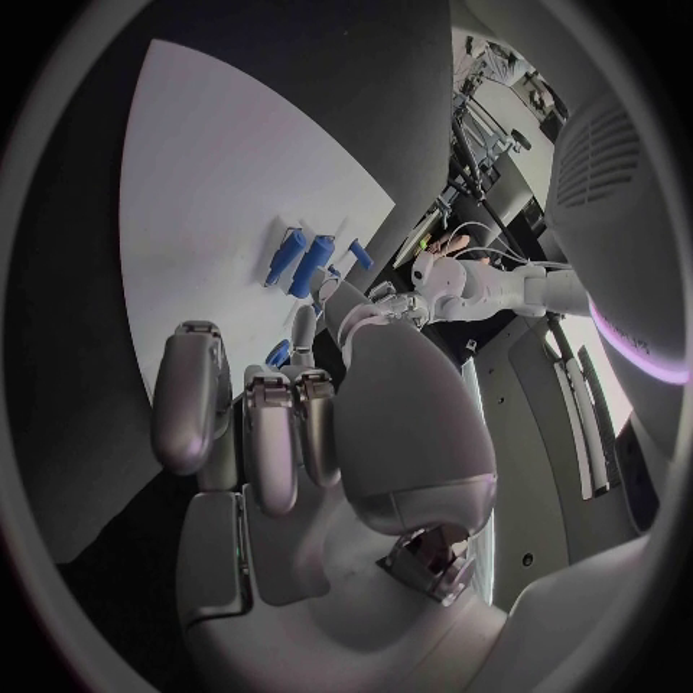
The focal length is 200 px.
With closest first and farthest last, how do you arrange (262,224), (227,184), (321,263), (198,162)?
1. (198,162)
2. (227,184)
3. (262,224)
4. (321,263)

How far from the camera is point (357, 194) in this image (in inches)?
8.08

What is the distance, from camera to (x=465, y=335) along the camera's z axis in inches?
92.34

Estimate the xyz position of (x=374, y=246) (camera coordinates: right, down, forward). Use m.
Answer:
(0.078, -0.196, 0.443)

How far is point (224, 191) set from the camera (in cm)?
8.5

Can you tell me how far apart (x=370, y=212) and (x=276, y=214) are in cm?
18.8

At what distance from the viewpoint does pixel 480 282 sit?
0.36 metres

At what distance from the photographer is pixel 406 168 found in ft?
0.83

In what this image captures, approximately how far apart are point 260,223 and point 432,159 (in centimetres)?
37.6

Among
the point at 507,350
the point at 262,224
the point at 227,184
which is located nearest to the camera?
the point at 227,184

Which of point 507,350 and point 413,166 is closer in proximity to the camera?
point 413,166

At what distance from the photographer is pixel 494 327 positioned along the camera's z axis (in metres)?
2.17

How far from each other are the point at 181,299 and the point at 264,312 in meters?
0.13

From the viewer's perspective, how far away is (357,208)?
0.759ft

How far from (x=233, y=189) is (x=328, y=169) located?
88 millimetres

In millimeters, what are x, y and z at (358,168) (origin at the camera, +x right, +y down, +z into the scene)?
(17, -149, 169)

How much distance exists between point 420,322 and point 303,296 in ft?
0.87

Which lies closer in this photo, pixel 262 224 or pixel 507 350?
pixel 262 224

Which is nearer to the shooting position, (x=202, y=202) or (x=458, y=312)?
(x=202, y=202)

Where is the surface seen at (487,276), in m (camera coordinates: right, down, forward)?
(0.336, -0.131, 0.366)

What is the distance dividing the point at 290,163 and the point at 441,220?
175.9 cm

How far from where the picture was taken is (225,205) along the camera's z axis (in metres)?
0.09

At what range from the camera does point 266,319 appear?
25.0 centimetres
